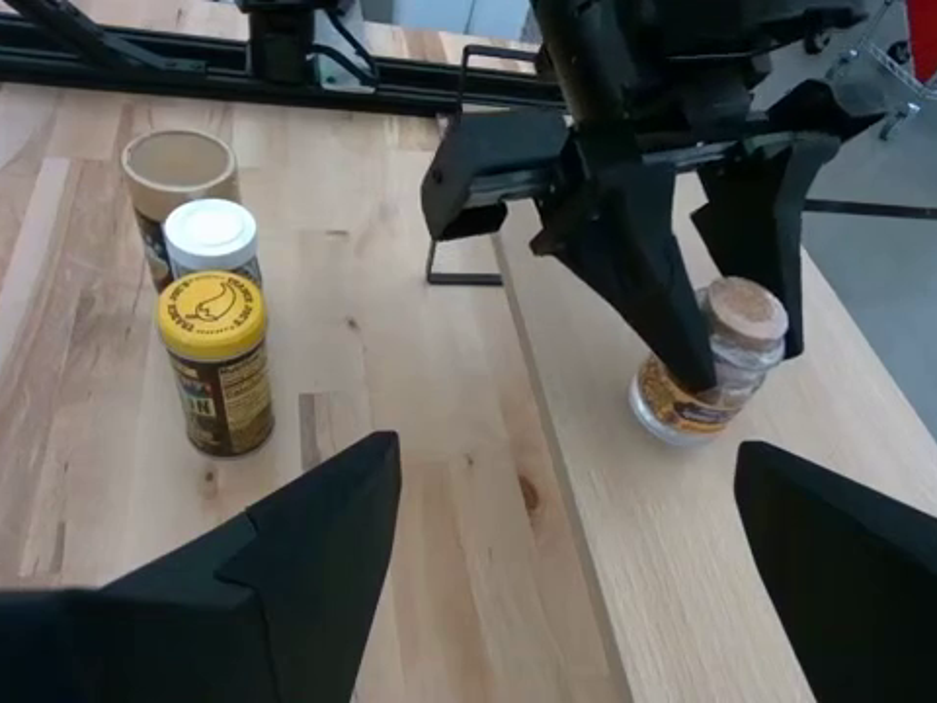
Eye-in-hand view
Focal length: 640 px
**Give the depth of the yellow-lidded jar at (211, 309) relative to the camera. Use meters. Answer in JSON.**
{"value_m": 0.298}

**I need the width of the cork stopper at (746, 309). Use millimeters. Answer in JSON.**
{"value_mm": 29}

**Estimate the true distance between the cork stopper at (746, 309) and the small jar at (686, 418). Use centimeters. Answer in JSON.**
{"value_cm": 4.7}

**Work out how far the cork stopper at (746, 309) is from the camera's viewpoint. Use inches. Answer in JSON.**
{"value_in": 8.5}

